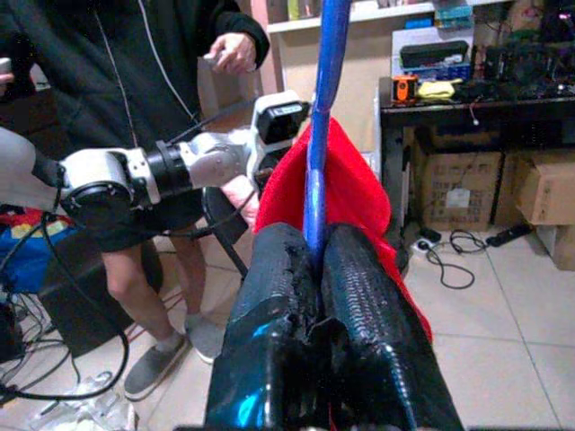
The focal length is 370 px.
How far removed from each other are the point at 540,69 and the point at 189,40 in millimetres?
1171

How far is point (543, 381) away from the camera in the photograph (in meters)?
0.964

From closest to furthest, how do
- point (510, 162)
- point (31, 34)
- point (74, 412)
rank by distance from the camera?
point (31, 34), point (74, 412), point (510, 162)

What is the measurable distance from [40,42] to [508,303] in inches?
58.53

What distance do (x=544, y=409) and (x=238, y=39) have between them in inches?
45.64

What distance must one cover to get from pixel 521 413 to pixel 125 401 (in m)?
1.095

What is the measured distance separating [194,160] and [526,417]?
1033mm

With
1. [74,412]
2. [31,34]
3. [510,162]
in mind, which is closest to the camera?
[31,34]

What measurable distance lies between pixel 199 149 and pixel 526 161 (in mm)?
1356

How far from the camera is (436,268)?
4.694ft

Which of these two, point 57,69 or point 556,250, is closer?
point 57,69

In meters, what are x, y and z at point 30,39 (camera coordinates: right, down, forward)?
(-0.529, -0.352, 0.746)

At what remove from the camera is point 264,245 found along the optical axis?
80mm

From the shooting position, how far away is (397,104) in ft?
4.065

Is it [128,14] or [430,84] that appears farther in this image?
[430,84]

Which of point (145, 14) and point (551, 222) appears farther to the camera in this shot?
point (551, 222)

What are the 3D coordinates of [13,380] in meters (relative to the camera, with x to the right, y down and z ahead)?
(-0.997, 0.620, 1.314)

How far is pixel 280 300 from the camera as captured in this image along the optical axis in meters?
0.062

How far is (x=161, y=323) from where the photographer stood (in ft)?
3.822

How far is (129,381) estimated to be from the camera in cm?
116.2

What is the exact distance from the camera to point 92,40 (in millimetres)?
773

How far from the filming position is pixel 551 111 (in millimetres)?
1128

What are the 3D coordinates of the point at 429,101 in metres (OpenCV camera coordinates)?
(0.488, -0.370, 1.235)
